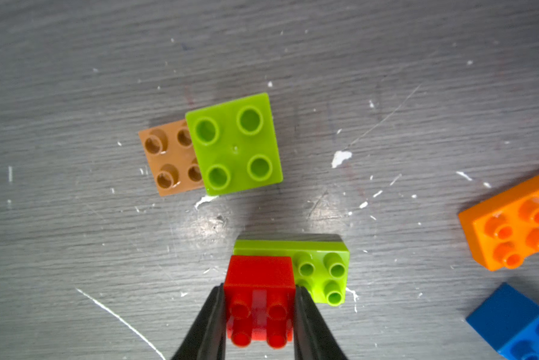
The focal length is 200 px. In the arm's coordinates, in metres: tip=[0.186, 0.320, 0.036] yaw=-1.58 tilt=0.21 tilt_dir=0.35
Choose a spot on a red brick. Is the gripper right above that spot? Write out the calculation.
Red brick: at (260, 271)
Spot straight below the gripper: (267, 296)
Offset right in the picture ≈ -0.003 m
Offset up in the picture ≈ 0.011 m
Picture right, in the arm's axes = (cos(yaw), sin(yaw)) = (cos(-1.58), sin(-1.58)) = (-0.009, -1.000)
Picture up, in the arm's axes = (-sin(yaw), cos(yaw)) = (1.000, -0.009)
Move = offset right * picture right + offset up * picture up = -0.003 * (-0.009, -1.000) + 0.011 * (1.000, -0.009) = (0.011, 0.003) m
Goal = tip + move = (0.186, 0.320) + (0.011, 0.003) = (0.197, 0.323) m
Length of the move = sqrt(0.011^2 + 0.003^2) = 0.011 m
Lined up (within 0.02 m)? 0.011 < 0.02, so yes
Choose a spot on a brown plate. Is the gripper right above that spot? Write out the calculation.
Brown plate: at (165, 162)
Spot straight below the gripper: (267, 296)
Offset right in the picture ≈ -0.051 m
Offset up in the picture ≈ 0.057 m
Picture right, in the arm's axes = (cos(yaw), sin(yaw)) = (cos(-1.58), sin(-1.58)) = (-0.009, -1.000)
Picture up, in the arm's axes = (-sin(yaw), cos(yaw)) = (1.000, -0.009)
Move = offset right * picture right + offset up * picture up = -0.051 * (-0.009, -1.000) + 0.057 * (1.000, -0.009) = (0.057, 0.050) m
Goal = tip + move = (0.186, 0.320) + (0.057, 0.050) = (0.243, 0.370) m
Length of the move = sqrt(0.057^2 + 0.050^2) = 0.076 m
Lined up (within 0.02 m)? 0.076 >= 0.02, so no
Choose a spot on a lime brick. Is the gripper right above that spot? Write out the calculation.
Lime brick: at (324, 265)
Spot straight below the gripper: (267, 296)
Offset right in the picture ≈ 0.029 m
Offset up in the picture ≈ 0.005 m
Picture right, in the arm's axes = (cos(yaw), sin(yaw)) = (cos(-1.58), sin(-1.58)) = (-0.009, -1.000)
Picture up, in the arm's axes = (-sin(yaw), cos(yaw)) = (1.000, -0.009)
Move = offset right * picture right + offset up * picture up = 0.029 * (-0.009, -1.000) + 0.005 * (1.000, -0.009) = (0.005, -0.029) m
Goal = tip + move = (0.186, 0.320) + (0.005, -0.029) = (0.191, 0.291) m
Length of the move = sqrt(0.005^2 + (-0.029)^2) = 0.029 m
Lined up (within 0.02 m)? 0.029 >= 0.02, so no
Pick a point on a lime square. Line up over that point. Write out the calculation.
Lime square: at (235, 140)
Spot straight below the gripper: (267, 296)
Offset right in the picture ≈ -0.012 m
Offset up in the picture ≈ 0.068 m
Picture right, in the arm's axes = (cos(yaw), sin(yaw)) = (cos(-1.58), sin(-1.58)) = (-0.009, -1.000)
Picture up, in the arm's axes = (-sin(yaw), cos(yaw)) = (1.000, -0.009)
Move = offset right * picture right + offset up * picture up = -0.012 * (-0.009, -1.000) + 0.068 * (1.000, -0.009) = (0.068, 0.011) m
Goal = tip + move = (0.186, 0.320) + (0.068, 0.011) = (0.254, 0.331) m
Length of the move = sqrt(0.068^2 + 0.011^2) = 0.069 m
Already lined up (within 0.02 m)? 0.069 >= 0.02, so no
